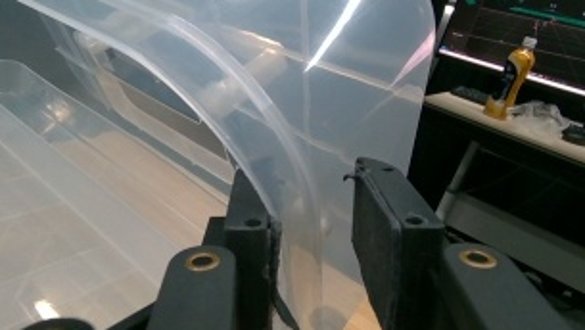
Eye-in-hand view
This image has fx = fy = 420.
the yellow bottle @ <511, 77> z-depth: 1.149 metres
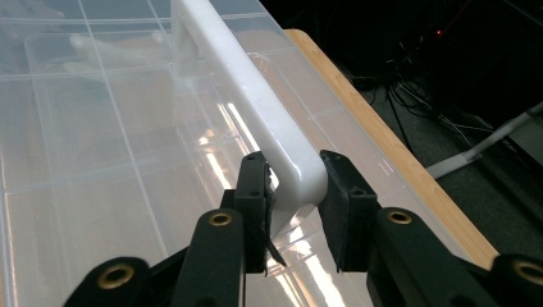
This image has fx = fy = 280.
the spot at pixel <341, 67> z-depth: 1.670 metres
